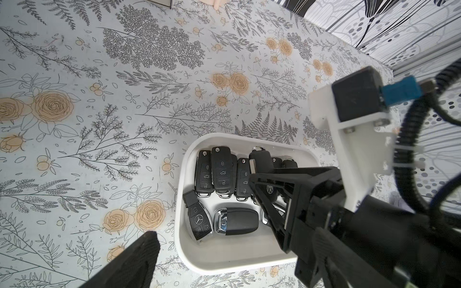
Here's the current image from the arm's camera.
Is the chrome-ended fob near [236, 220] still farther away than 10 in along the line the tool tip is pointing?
no
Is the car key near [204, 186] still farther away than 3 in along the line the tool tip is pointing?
yes
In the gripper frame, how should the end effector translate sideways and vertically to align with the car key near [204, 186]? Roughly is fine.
In the gripper's frame, pointing the fingers straight at the car key near [204, 186] calls for a shift of 5 cm to the left and 8 cm down.
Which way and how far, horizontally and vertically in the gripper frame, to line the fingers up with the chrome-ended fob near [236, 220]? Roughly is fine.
It's 1 cm to the right and 14 cm down in the gripper's frame.
